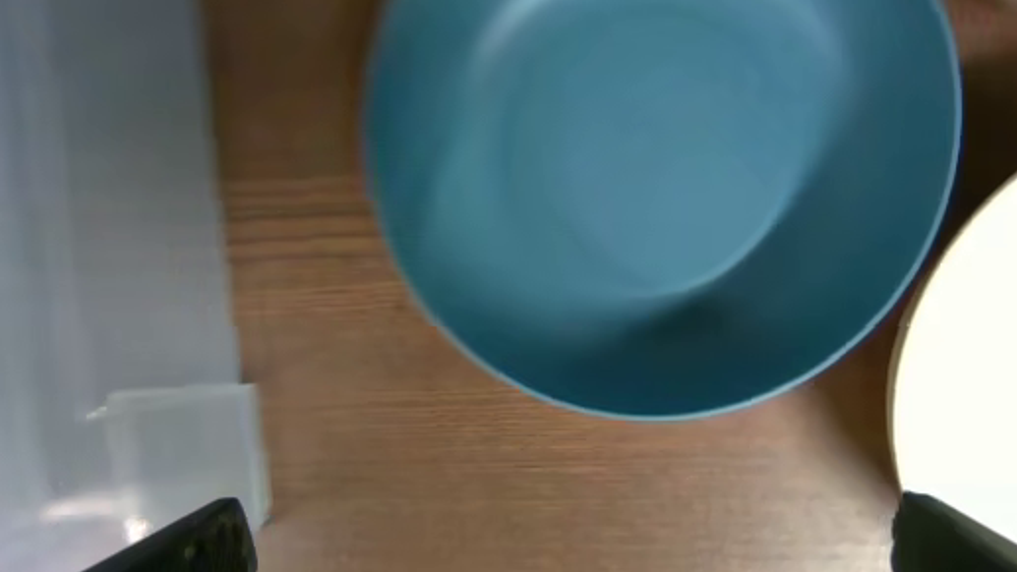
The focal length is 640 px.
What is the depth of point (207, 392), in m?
0.29
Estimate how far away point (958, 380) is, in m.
0.25
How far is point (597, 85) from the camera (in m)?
0.26
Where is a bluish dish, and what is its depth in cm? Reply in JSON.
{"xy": [665, 114], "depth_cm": 26.1}
